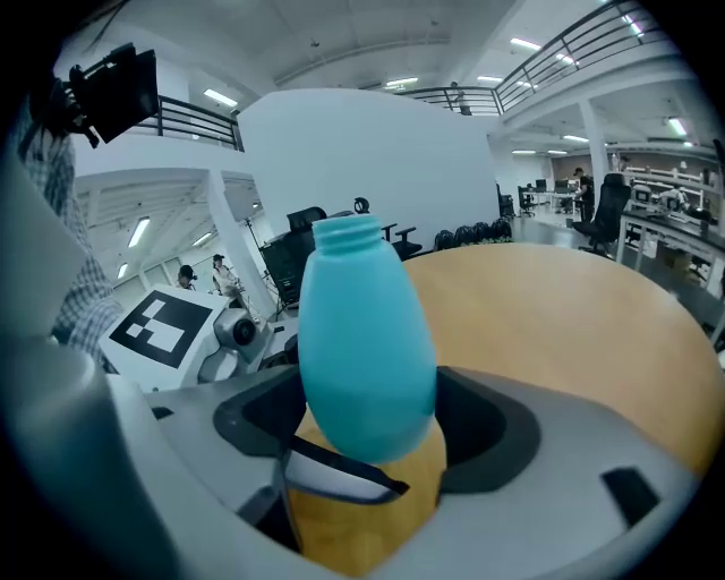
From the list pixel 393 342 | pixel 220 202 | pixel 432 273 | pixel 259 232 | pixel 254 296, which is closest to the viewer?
pixel 393 342

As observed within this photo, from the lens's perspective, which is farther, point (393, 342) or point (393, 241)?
point (393, 241)

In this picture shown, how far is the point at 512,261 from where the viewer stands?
0.443 metres

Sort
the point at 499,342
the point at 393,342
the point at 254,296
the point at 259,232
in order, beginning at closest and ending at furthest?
1. the point at 393,342
2. the point at 499,342
3. the point at 254,296
4. the point at 259,232

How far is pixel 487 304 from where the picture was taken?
321mm

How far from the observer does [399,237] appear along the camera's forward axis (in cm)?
242.3

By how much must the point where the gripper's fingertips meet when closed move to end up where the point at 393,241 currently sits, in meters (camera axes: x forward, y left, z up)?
(2.307, -0.403, 0.701)

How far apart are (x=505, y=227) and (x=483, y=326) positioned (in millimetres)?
2914

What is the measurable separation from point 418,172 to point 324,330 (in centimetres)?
273.5

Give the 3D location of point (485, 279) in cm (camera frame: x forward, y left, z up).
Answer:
(40.7, -32.1, 1.9)

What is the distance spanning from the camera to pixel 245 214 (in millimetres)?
1684

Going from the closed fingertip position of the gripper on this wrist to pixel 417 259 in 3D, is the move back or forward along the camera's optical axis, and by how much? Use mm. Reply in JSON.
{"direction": "forward", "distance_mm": 565}

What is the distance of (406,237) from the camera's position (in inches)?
70.98

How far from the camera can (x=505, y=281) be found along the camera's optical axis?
0.369 metres

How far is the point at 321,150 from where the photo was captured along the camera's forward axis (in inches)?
81.08

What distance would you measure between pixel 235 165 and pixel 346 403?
343.3cm

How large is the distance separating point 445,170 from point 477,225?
0.956 metres

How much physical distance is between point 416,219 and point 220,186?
291.3 centimetres

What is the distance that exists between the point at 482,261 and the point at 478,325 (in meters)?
0.330

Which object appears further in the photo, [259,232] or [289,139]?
[259,232]

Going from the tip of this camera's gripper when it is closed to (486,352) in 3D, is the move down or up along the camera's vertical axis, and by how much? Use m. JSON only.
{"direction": "down", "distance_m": 0.050}

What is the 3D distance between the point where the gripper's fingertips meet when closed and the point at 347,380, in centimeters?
4.6

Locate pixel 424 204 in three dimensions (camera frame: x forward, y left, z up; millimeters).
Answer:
(2300, -851, 1206)

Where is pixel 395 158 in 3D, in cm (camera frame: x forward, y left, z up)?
(205.6, -41.6, 181.0)

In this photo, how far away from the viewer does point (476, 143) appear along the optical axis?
1.838m

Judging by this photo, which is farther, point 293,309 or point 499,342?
point 293,309

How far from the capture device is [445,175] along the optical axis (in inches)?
82.57
